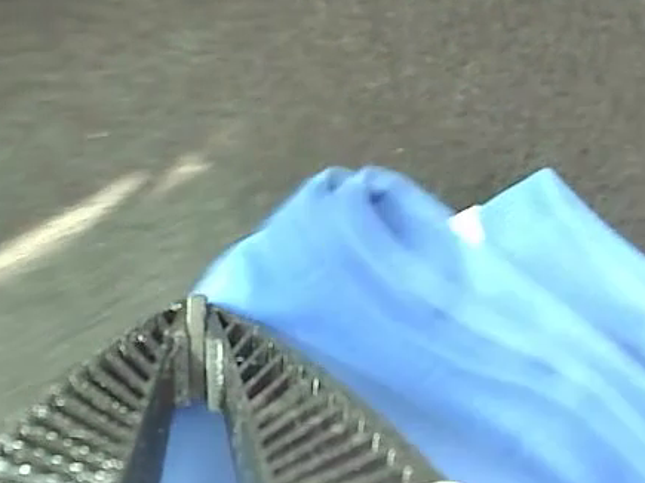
- In terms of distance from the camera, does point x=352, y=171 exceed point x=355, y=445? (Y/N)
- Y.
- Tell me the distance from the viewpoint to point x=43, y=119. No need to be exact. Don't use digits.
- Twelve centimetres.
- Would you say point x=583, y=17 sits under 5 centimetres away from the camera? (Y/N)
- N.
- Checking: how far is point x=301, y=60 from my camera right now? No need to be exact. Don't use digits.
- Thirteen centimetres.
- Point x=592, y=45 is less than 8.8 centimetres from camera, true? (Y/N)
- N.
- What's the depth of point x=86, y=350 in this frame? No need to be exact. Don't use digits.
- Thirteen centimetres.
